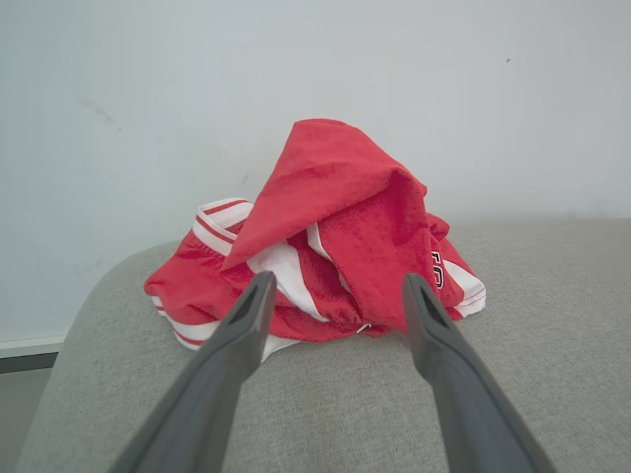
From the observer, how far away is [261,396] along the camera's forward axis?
186mm

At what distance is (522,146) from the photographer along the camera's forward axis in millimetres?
508

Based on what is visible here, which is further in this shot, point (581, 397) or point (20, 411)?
point (20, 411)

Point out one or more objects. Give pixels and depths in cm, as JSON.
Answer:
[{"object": "wall", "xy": [121, 98], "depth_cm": 38.6}, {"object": "seat", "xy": [582, 329], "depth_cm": 21.9}]

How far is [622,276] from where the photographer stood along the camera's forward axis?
283 mm

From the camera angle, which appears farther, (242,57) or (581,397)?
(242,57)

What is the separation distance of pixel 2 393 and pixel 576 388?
0.80 metres

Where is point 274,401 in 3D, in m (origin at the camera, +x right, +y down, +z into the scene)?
(-0.025, 0.098, 0.183)

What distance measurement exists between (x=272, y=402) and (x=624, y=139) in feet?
2.46

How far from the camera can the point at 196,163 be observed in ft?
1.44

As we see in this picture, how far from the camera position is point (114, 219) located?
45.6cm

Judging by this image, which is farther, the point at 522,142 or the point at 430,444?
the point at 522,142

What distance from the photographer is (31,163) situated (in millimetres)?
402

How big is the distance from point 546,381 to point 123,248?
52.6 cm

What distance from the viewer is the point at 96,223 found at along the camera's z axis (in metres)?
0.45

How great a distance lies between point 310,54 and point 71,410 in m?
0.41

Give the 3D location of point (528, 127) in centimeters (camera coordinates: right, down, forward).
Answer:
(34.3, -17.8, 49.1)

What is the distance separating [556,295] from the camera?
0.833 ft
